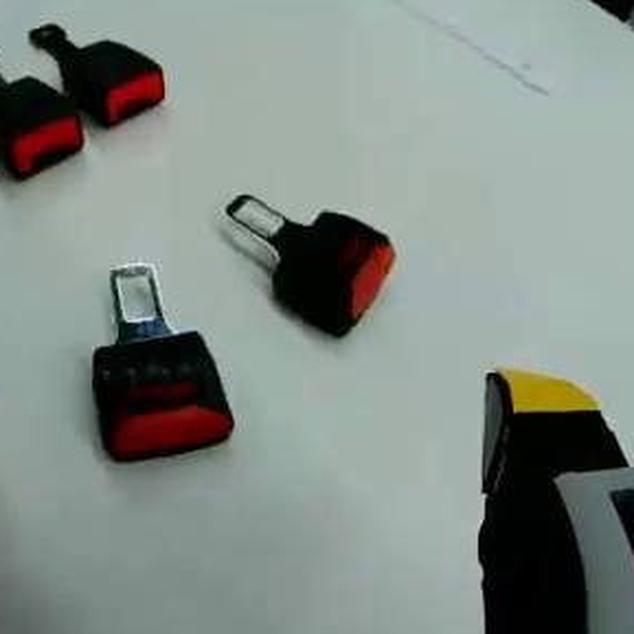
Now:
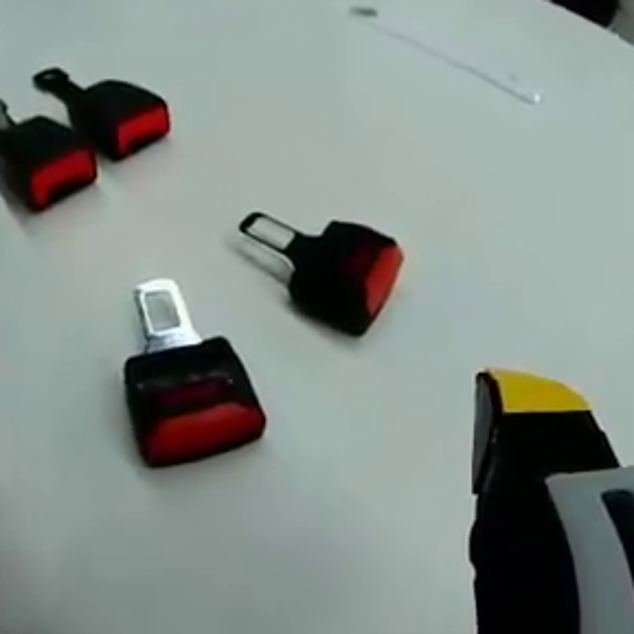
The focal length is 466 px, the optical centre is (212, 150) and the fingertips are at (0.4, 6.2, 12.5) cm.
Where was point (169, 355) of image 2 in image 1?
[140, 347]
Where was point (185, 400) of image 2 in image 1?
[153, 396]
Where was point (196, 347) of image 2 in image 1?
[169, 341]
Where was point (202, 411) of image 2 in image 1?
[170, 409]
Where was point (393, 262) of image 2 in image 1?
[384, 260]
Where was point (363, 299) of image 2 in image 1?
[348, 299]
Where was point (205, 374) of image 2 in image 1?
[175, 369]
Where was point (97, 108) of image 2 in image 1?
[90, 71]
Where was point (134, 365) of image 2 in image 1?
[104, 356]
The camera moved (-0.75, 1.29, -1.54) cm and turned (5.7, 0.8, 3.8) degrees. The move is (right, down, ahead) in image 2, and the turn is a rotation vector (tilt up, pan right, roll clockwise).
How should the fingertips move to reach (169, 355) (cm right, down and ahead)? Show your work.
In image 1: (140, 347)
Lens distortion: large, but it mostly cancels out here
Without the rotation = (140, 347) rotated by (-5.7, -0.8, -3.8) degrees = (145, 410)
Shift in y = 410 - 355 = 55 px
Pixels from centre = 410 - 150 = 260 px
Depth = (focal length * move down - pixels from centre * move ahead) / shift = (466 * 1.29 - 260 * (-1.54)) / 55 = (601.14 - (-400.4)) / 55 = 1001.54 / 55 = 18.2 cm
Right of the camera ~ -1.8 cm
Down from the camera ~ 8.6 cm
From the fingertips = (right, down, depth) - fingertips = (-1.8, 8.6, 18.2) - (0.4, 6.2, 12.5) = (-2.2, 2.4, 5.7) cm
Would closing now pinch that exact spot? no
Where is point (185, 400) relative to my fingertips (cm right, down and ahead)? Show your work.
In image 1: (153, 396)
Lens distortion: large, but it mostly cancels out here
Without the rotation = (153, 396) rotated by (-5.7, -0.8, -3.8) degrees = (162, 463)
Shift in y = 463 - 400 = 63 px
Pixels from centre = 463 - 150 = 313 px
Depth = (focal length * move down - pixels from centre * move ahead) / shift = (466 * 1.29 - 313 * (-1.54)) / 63 = (601.14 - (-482.02)) / 63 = 1083.16 / 63 = 17.2 cm
Right of the camera ~ -1.1 cm
Down from the camera ~ 10.3 cm
From the fingertips = (right, down, depth) - fingertips = (-1.1, 10.3, 17.2) - (0.4, 6.2, 12.5) = (-1.5, 4.1, 4.7) cm
Would closing now pinch that exact spot? no
